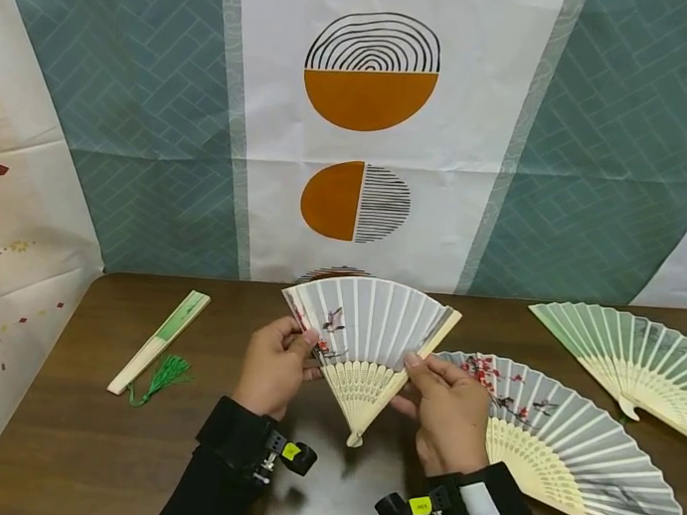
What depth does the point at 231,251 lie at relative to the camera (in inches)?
28.61

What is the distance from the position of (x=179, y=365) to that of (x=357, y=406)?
264 millimetres

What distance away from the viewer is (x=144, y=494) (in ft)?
1.680

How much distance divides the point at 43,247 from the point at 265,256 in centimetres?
35.0

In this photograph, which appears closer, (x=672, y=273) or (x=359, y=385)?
(x=359, y=385)

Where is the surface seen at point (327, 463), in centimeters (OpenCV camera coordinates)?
(-2.0, 27.0, 56.1)

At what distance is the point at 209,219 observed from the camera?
2.210 ft

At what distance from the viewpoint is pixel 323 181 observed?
64.0 centimetres

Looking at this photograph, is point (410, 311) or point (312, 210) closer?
point (410, 311)

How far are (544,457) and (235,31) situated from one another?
639 mm

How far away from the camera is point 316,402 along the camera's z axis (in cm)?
62.9

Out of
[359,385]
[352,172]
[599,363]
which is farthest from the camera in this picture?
[599,363]

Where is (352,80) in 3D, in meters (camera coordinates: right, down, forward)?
(0.010, -0.230, 0.551)

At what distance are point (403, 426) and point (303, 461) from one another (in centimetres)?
17.0

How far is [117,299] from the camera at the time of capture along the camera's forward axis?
28.60 inches

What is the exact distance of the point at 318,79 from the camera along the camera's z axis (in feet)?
1.803

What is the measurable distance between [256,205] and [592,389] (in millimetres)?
520

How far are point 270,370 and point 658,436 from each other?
483 mm

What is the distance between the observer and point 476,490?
0.430 m

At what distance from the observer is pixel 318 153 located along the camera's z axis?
613 millimetres

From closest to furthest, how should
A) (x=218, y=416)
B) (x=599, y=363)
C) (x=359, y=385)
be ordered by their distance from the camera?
1. (x=218, y=416)
2. (x=359, y=385)
3. (x=599, y=363)

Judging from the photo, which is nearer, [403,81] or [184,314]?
[403,81]

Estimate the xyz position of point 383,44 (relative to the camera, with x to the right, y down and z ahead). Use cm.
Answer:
(4.4, -26.3, 52.9)
